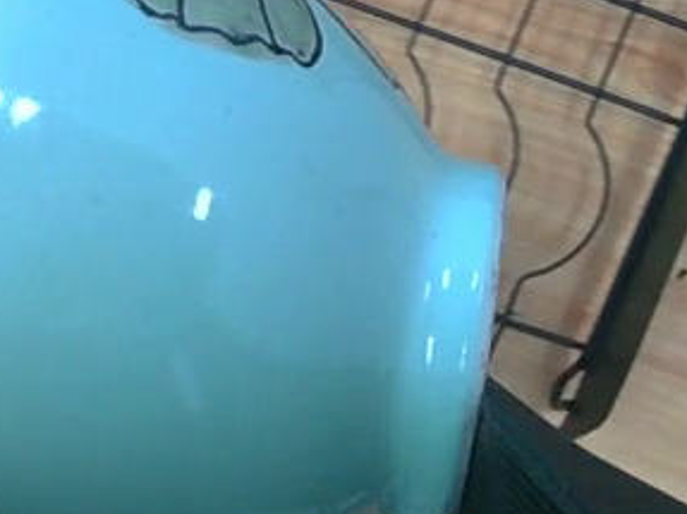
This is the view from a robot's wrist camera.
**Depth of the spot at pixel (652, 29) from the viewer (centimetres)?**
About 41.5 centimeters

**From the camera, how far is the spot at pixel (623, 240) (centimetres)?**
About 40.2 centimeters

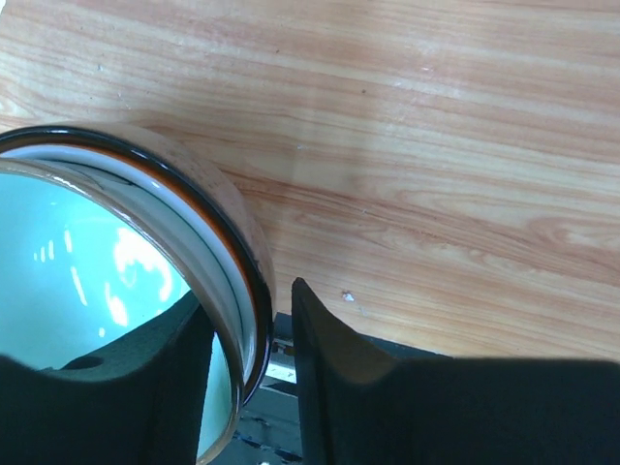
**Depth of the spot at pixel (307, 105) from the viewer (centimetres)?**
About 16.8 centimeters

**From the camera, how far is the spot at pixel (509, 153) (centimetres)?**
About 16.9 centimeters

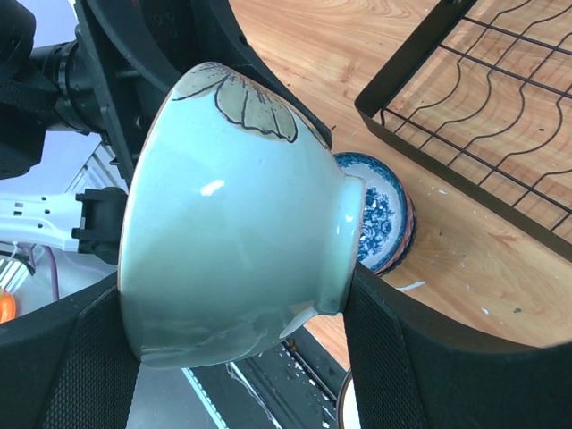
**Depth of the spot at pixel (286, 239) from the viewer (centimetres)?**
About 11.0 centimeters

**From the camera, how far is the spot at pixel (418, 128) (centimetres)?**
About 44.5 centimeters

